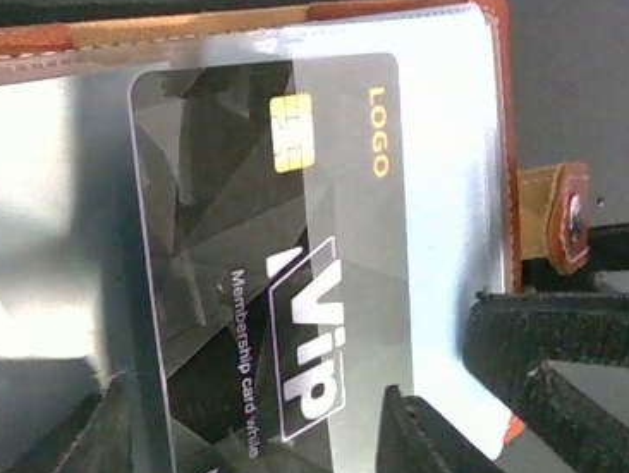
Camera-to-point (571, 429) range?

127 mm.

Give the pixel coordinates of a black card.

(267, 226)

